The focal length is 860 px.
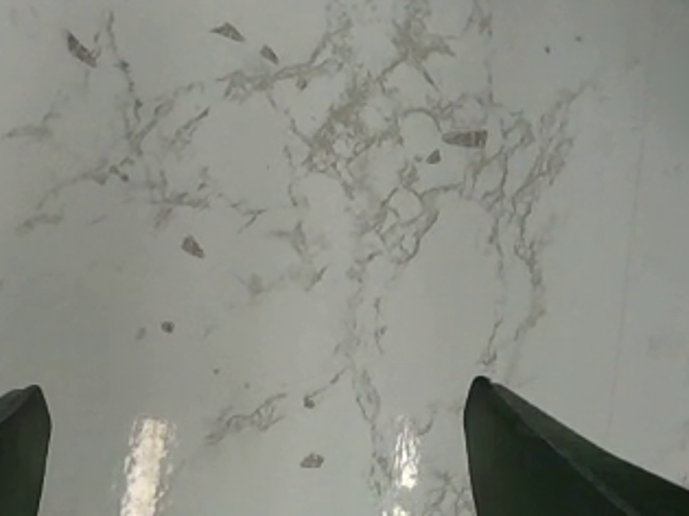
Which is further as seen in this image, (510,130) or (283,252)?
(510,130)

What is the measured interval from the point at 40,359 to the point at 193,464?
0.244 ft

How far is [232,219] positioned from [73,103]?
78mm

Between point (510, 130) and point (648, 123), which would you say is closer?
point (510, 130)

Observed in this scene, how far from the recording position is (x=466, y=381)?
0.406 metres

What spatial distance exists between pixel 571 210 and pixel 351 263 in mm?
133

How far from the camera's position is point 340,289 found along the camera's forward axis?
37.6 cm

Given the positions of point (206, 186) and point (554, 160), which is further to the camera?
point (554, 160)

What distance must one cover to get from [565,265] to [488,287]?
50 mm

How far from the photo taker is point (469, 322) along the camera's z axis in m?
0.409

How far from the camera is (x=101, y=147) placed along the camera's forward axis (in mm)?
328

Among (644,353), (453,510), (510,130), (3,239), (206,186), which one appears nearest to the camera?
(3,239)

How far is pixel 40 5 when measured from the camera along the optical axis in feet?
1.048

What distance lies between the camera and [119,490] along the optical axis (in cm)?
32.0

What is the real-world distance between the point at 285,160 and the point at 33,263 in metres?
0.115

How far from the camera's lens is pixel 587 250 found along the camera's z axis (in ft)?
1.476

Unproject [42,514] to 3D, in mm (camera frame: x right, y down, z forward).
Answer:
(-112, 95, 305)

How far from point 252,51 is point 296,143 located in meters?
0.043

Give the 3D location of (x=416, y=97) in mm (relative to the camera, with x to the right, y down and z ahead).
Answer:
(32, -74, 403)

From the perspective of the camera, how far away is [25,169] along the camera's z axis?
312mm

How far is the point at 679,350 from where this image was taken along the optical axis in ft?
1.568

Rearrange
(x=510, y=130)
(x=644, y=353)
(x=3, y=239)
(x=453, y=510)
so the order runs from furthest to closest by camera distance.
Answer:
(x=644, y=353)
(x=510, y=130)
(x=453, y=510)
(x=3, y=239)

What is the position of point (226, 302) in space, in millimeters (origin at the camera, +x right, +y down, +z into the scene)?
(-49, 18, 348)
